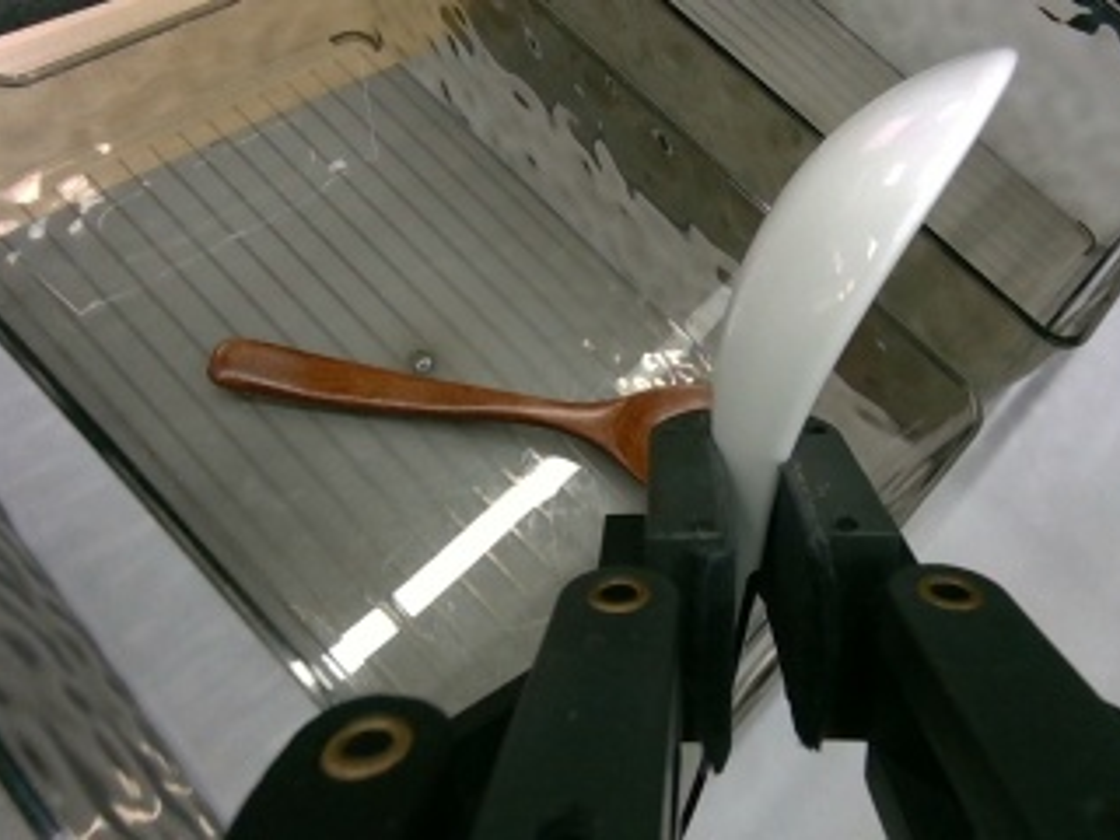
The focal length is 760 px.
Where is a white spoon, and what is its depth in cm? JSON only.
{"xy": [859, 197], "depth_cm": 8.1}
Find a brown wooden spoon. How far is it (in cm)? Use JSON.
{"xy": [260, 369], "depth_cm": 21.9}
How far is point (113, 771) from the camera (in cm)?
14.9
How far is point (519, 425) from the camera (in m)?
0.24
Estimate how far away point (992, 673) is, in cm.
5.8
